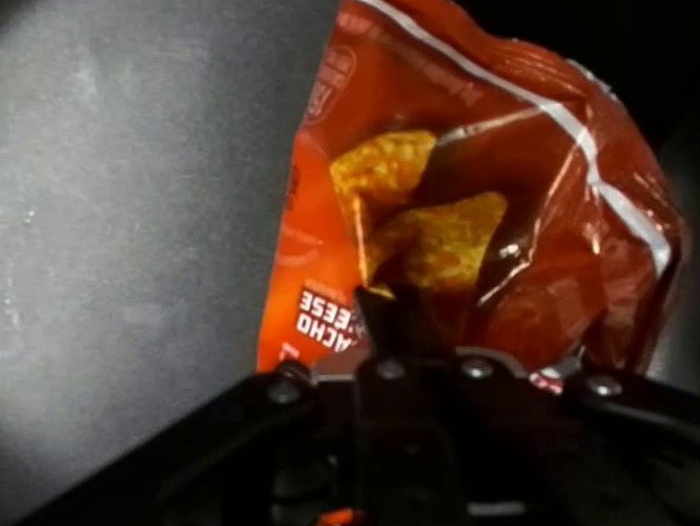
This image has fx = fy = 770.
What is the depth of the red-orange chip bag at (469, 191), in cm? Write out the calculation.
Real size: about 8.3 cm
Edge pixels: (292, 161), (686, 230)
Apparent size = sqrt((686 - 292)^2 + (230 - 161)^2) = 400 px
Distance = focal length * real size / apparent size = 770 * 8.3 / 400 = 16.0 cm
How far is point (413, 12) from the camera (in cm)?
16.7
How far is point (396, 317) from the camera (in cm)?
15.1
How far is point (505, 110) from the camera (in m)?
0.165
